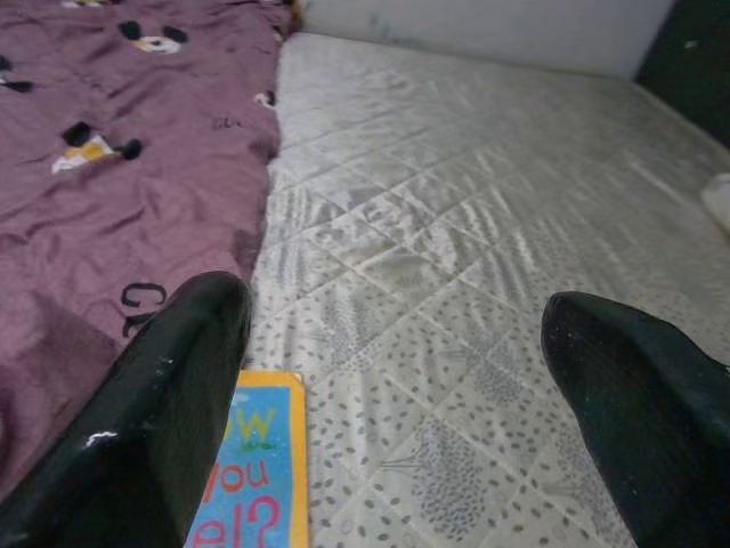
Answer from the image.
What's the depth of point (388, 438) in this frame?
Answer: 0.425 metres
What's the depth of point (96, 34) in this frame?
Answer: 0.918 metres
What's the depth of point (362, 483) in this frame?
Answer: 0.393 metres
What's the depth of point (505, 520) in this frame?
Answer: 0.387 metres
What's the depth of point (456, 134) in this frame?
Answer: 0.943 metres
